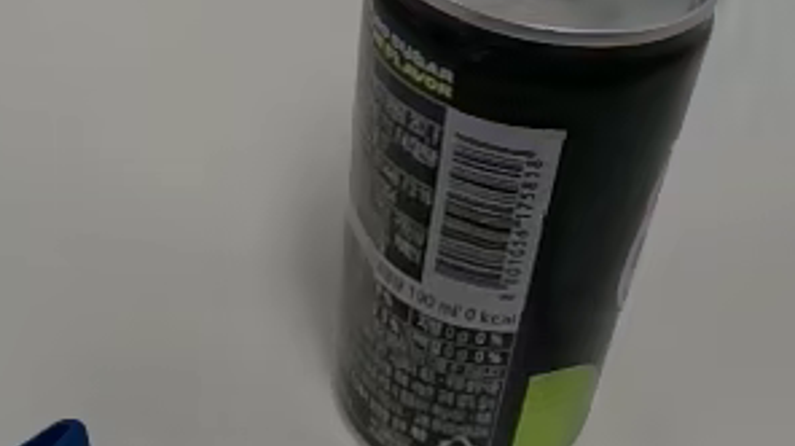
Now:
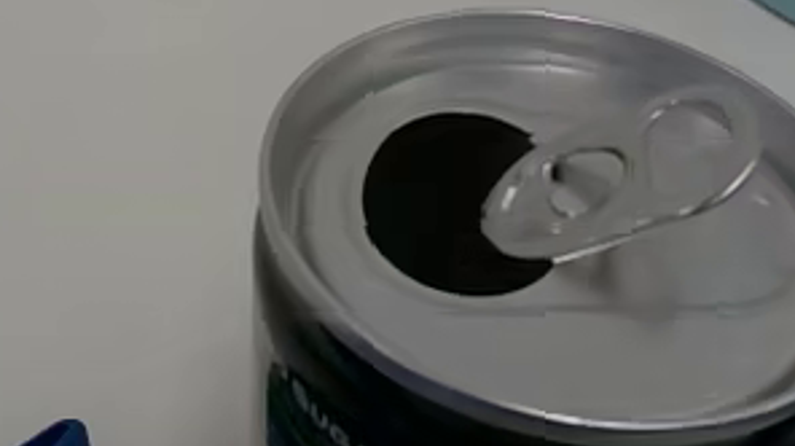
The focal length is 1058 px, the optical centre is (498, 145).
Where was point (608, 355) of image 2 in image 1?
[561, 14]
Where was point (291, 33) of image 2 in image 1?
out of view
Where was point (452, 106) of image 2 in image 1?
out of view
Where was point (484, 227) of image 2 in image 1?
out of view
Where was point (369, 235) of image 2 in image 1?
out of view
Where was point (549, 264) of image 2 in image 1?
out of view
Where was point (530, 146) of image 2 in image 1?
out of view
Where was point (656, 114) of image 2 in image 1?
out of view
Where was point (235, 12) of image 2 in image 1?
out of view
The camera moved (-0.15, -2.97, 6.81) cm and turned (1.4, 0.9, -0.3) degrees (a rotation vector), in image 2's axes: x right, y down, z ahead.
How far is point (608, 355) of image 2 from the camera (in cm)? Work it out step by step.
Same point in image 1: (561, 14)
Lens distortion: small
Corrected for the turn = (561, 14) rotated by (-1.4, -0.9, 0.3) degrees = (545, 41)
Shift in y = 41 − 355 = -314 px
Pixels from centre = 41 − 145 = -104 px
Depth = (focal length × move down − pixels from centre × move ahead) ÷ shift = (1058 × (-2.97) − (-104) × 6.81) ÷ (-314) = (-3142.26 − (-708.24)) ÷ (-314) = -2434.02 ÷ (-314) = 7.8 cm
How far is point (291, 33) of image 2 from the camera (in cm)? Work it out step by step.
Same point in image 1: out of view, so can't triangulate
Estimated depth ≈ 28.7 cm
